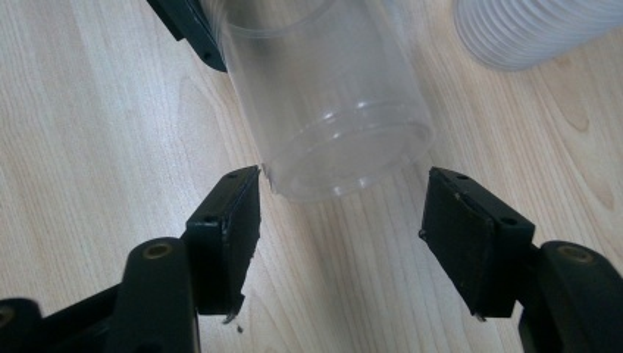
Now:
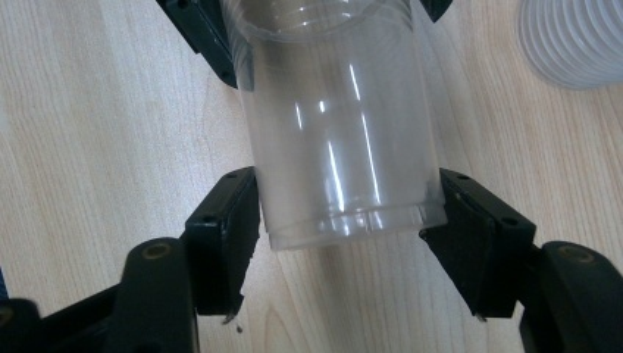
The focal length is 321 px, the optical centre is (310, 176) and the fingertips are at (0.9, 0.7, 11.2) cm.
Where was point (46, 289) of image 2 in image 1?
[36, 293]
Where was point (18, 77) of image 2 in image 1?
[4, 97]
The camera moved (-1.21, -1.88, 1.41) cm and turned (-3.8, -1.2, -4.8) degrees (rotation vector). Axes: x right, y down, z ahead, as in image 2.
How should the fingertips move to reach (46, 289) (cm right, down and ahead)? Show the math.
Same point in image 1: (36, 293)
Lens distortion: small
Without the rotation = (36, 293) rotated by (3.8, 1.2, 4.8) degrees = (45, 246)
Disparity in y = 246 - 289 = -43 px
Pixels from centre = 246 - 176 = 70 px
Depth = (focal length * move down - pixels from centre * move ahead) / disparity = (321 * (-1.88) - 70 * 1.41) / (-43) = (-603.48 - 98.7) / (-43) = -702.18 / (-43) = 16.3 cm
Right of the camera: about -13.6 cm
Down from the camera: about 5.8 cm
From the fingertips = (right, down, depth) - fingertips = (-13.6, 5.8, 16.3) - (0.9, 0.7, 11.2) = (-14.5, 5.1, 5.1) cm
If I closed now, would that point be between the fingertips? no
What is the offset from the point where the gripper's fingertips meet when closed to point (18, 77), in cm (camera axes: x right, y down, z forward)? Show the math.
Same point in image 1: (4, 97)
Lens distortion: small
Without the rotation = (4, 97) rotated by (3.8, 1.2, 4.8) degrees = (19, 50)
Disparity in y = 50 - 77 = -27 px
Pixels from centre = 50 - 176 = -126 px
Depth = (focal length * move down - pixels from centre * move ahead) / disparity = (321 * (-1.88) - (-126) * 1.41) / (-27) = (-603.48 - (-177.66)) / (-27) = -425.82 / (-27) = 15.8 cm
Right of the camera: about -14.6 cm
Down from the camera: about -4.9 cm
From the fingertips = (right, down, depth) - fingertips = (-14.6, -4.9, 15.8) - (0.9, 0.7, 11.2) = (-15.5, -5.6, 4.6) cm
If I closed now, would that point be between the fingertips? no
